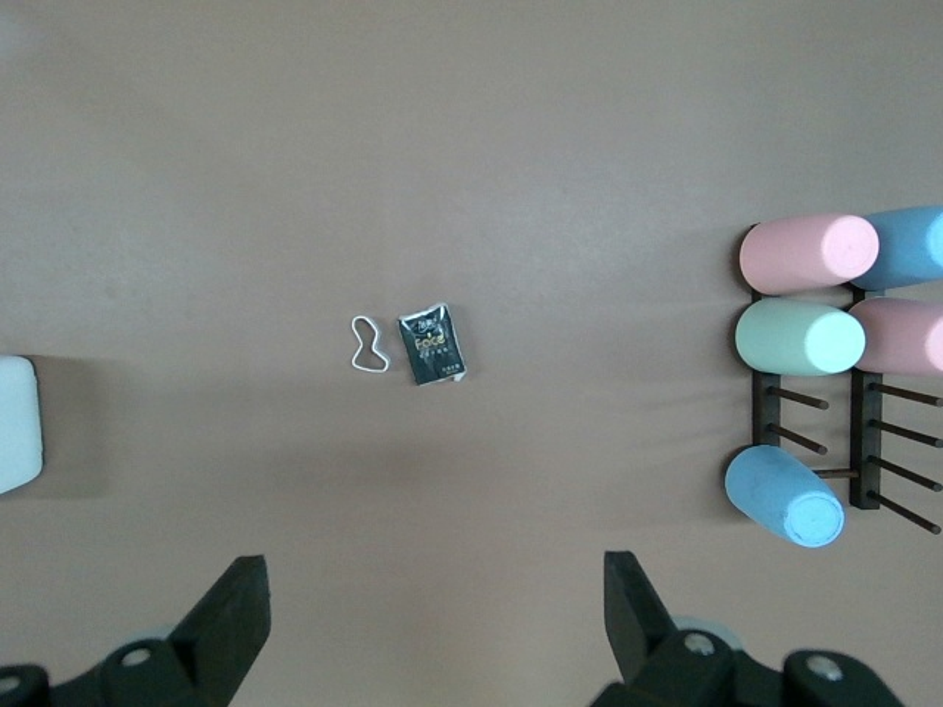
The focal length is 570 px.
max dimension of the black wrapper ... 74 mm.
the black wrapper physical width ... 51 mm.
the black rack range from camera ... 600 mm.
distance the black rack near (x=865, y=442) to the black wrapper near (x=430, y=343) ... 472 mm.
